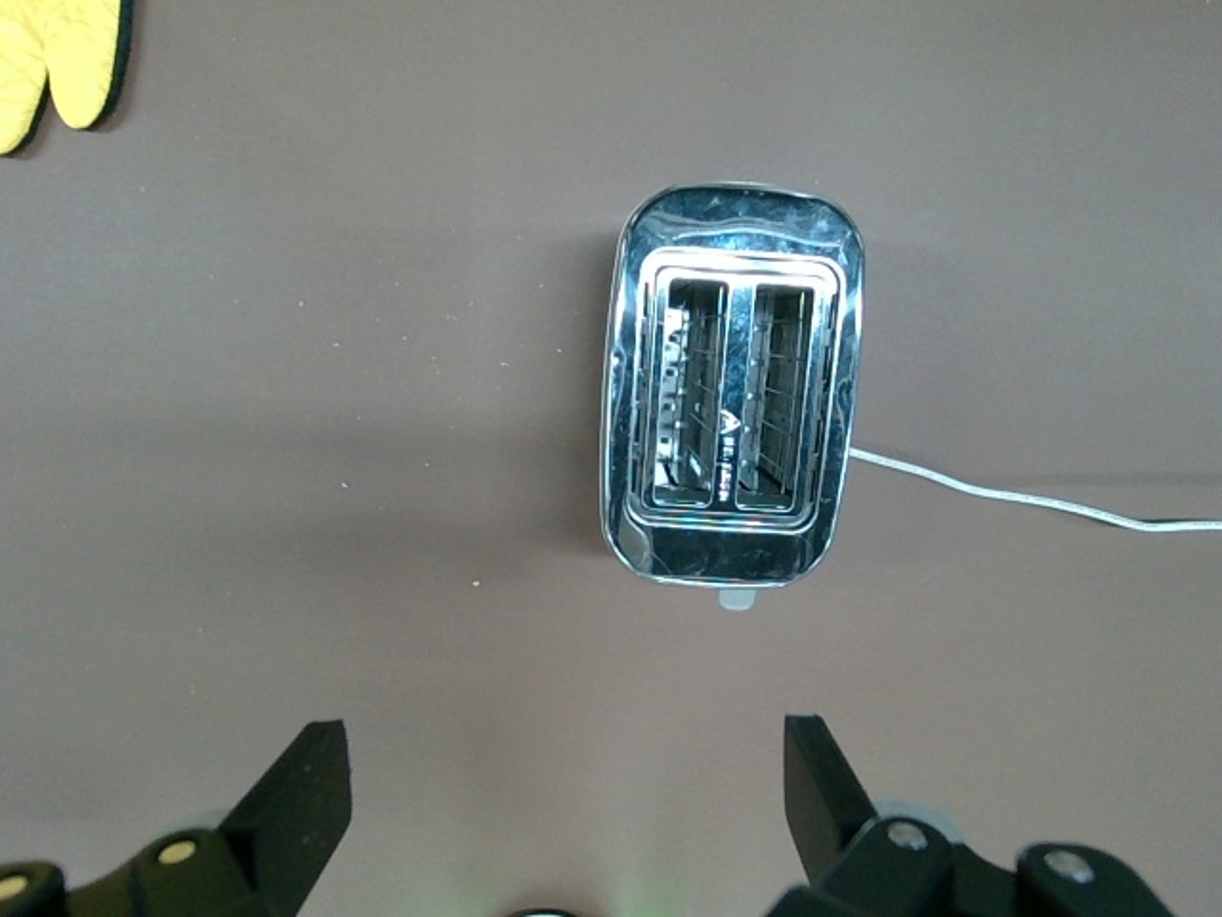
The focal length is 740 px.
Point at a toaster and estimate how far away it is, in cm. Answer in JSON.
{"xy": [736, 436], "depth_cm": 45.6}
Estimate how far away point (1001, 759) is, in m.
0.68
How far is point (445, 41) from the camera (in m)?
0.58
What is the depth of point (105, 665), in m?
0.66
